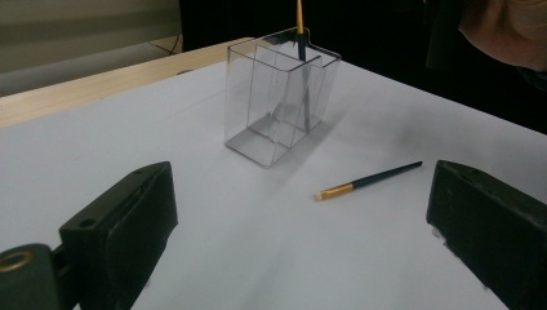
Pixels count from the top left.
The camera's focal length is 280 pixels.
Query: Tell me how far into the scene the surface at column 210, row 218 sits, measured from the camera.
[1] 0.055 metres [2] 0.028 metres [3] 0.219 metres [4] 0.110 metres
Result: 3
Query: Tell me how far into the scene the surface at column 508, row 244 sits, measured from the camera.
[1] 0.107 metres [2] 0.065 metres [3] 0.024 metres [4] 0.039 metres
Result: 2
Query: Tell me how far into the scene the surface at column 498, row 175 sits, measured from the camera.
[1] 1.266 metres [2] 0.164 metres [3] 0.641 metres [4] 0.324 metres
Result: 4
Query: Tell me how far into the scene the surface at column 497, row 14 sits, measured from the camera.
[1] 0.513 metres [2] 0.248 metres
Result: 2
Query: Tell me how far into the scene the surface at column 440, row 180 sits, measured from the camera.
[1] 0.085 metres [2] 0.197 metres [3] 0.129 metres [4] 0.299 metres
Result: 1
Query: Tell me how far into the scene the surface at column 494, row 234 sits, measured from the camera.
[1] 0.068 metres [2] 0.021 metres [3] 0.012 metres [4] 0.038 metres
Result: 1
